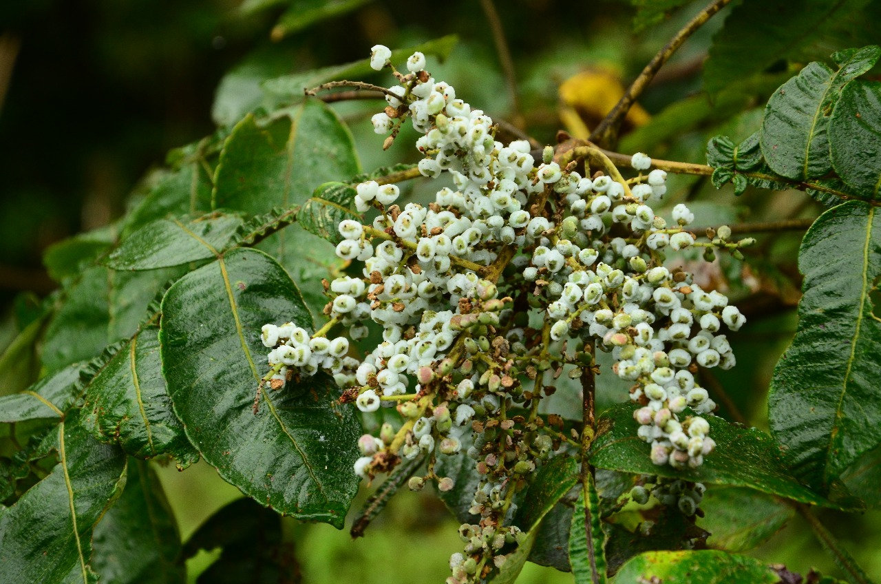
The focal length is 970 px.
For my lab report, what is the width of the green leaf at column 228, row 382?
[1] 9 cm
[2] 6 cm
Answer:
2
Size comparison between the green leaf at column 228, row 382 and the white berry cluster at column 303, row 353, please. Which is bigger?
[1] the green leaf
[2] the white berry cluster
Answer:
1
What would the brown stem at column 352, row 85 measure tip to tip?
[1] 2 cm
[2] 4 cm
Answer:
2
